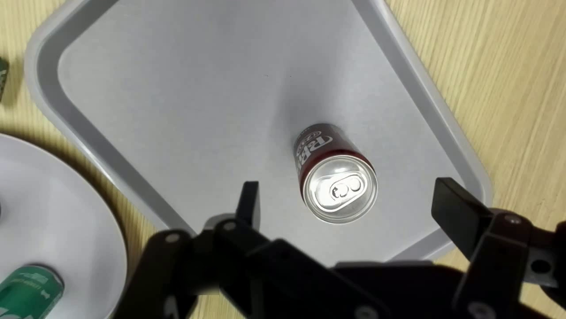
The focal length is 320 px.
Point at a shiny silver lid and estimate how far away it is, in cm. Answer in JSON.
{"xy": [341, 180], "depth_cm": 22.9}
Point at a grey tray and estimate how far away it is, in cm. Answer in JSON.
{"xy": [181, 84], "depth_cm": 30.9}
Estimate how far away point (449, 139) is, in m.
0.321
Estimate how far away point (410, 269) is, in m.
0.096
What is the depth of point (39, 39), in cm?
28.4
